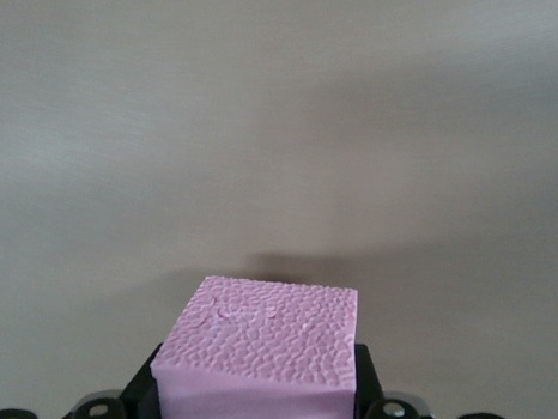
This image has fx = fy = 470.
Who's farther from the camera here, the pink block at [260, 375] or point [188, 320]?
point [188, 320]
Who's farther from the camera here, point [304, 132] or point [8, 388]?
point [8, 388]
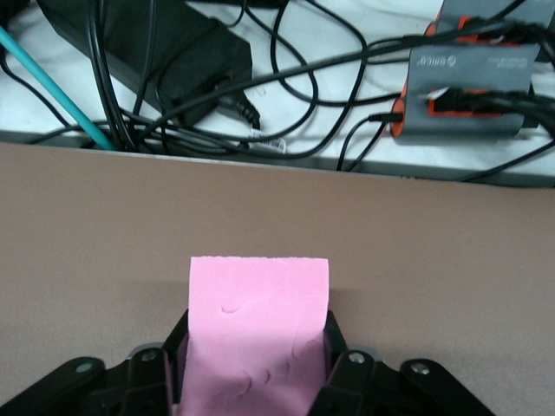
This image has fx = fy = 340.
Who's farther from the camera here, the pink block at [259, 303] or point [491, 294]?
point [491, 294]
Who's farther from the camera here, point [530, 226] or point [107, 381]?
point [530, 226]
